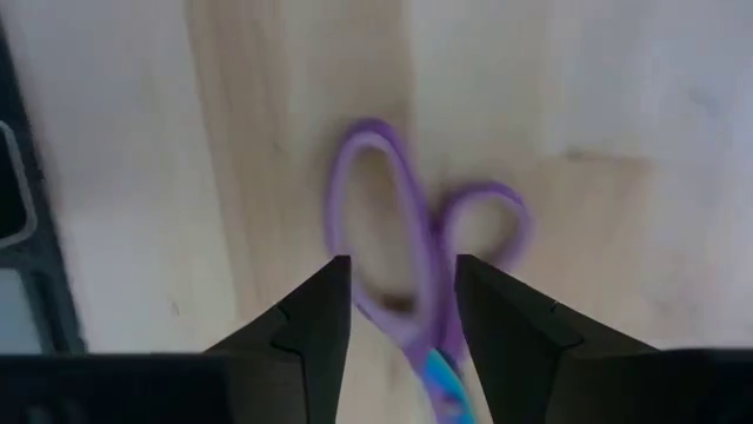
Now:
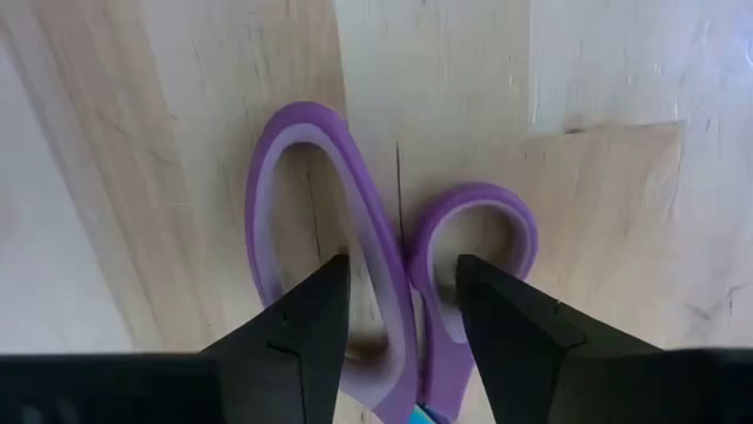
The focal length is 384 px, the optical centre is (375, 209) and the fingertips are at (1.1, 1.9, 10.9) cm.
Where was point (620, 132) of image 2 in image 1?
[607, 162]
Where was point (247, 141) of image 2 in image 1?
[334, 142]
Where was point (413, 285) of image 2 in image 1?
[441, 253]
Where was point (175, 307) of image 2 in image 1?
[269, 263]
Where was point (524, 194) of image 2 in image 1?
[531, 197]
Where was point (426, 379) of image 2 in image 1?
[443, 330]
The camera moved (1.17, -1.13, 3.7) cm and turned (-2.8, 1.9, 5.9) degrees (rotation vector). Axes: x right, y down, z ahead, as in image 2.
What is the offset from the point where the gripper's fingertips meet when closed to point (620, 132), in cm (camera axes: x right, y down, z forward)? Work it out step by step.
Same point in image 1: (607, 162)
Lens distortion: small
Corrected for the turn = (607, 162) rotated by (2.8, -1.9, -5.9) degrees = (585, 121)
Shift in x = 585 − 620 = -35 px
Pixels from centre = 585 − 375 = 210 px
Depth = (focal length × move right − pixels from centre × move ahead) ÷ shift = (384 × 1.17 − 210 × 3.7) ÷ (-35) = (449.28 − 777) ÷ (-35) = -327.72 ÷ (-35) = 9.4 cm
Right of the camera = (x − centre x) × depth ÷ focal length = (620 − 375) × 9.4 ÷ 384 = 6.0 cm
Down from the camera = (y − centre y) × depth ÷ focal length = (132 − 209) × 9.4 ÷ 384 = -1.9 cm
From the fingertips = (right, down, depth) − fingertips = (6.0, -1.9, 9.4) − (1.1, 1.9, 10.9) = (4.9, -3.8, -1.5) cm
Would the fingertips close on that exact spot? no
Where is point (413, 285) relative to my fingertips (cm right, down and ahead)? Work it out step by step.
Same point in image 1: (441, 253)
Lens distortion: small
Corrected for the turn = (441, 253) rotated by (2.8, -1.9, -5.9) degrees = (431, 228)
Shift in y = 228 − 285 = -57 px
Pixels from centre = 228 − 209 = 19 px
Depth = (focal length × move down − pixels from centre × move ahead) ÷ shift = (384 × (-1.13) − 19 × 3.7) ÷ (-57) = (-433.92 − 70.3) ÷ (-57) = -504.22 ÷ (-57) = 8.8 cm
Right of the camera = (x − centre x) × depth ÷ focal length = (413 − 375) × 8.8 ÷ 384 = 0.9 cm
Down from the camera = (y − centre y) × depth ÷ focal length = (285 − 209) × 8.8 ÷ 384 = 1.7 cm
From the fingertips = (right, down, depth) − fingertips = (0.9, 1.7, 8.8) − (1.1, 1.9, 10.9) = (-0.2, -0.2, -2.1) cm
Would the fingertips close on that exact spot? yes
